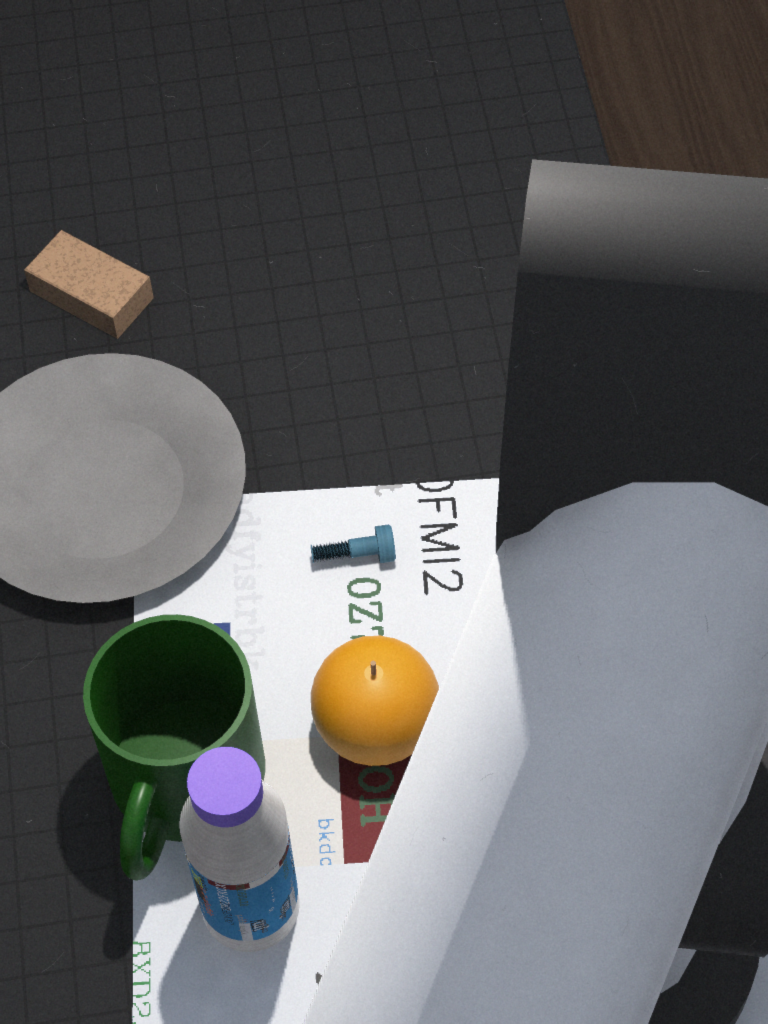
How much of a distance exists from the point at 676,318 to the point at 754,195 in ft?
0.144

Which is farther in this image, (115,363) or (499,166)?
(499,166)

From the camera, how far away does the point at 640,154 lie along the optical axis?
217.8cm

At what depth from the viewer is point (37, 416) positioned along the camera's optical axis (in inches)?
43.00

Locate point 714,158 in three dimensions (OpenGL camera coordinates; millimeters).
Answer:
(347, 371, -2173)

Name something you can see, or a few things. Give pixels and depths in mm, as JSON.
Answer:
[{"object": "bottle", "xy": [239, 851], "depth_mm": 857}, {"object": "box", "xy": [89, 284], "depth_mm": 1125}]

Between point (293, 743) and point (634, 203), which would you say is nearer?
point (634, 203)

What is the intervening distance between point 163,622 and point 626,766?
49.0 cm

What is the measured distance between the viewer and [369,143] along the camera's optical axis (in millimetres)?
1200

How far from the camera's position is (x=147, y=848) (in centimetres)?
94.7

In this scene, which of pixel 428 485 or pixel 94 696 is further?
pixel 428 485

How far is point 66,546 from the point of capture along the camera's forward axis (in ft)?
3.471

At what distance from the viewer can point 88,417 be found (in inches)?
43.21

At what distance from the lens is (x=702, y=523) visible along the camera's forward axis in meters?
0.482

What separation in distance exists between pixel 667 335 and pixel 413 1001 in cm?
16.4

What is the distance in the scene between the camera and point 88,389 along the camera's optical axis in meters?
1.099

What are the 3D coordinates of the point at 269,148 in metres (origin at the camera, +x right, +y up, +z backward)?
(-0.066, 0.210, -1.200)

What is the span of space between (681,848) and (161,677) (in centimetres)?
52.9
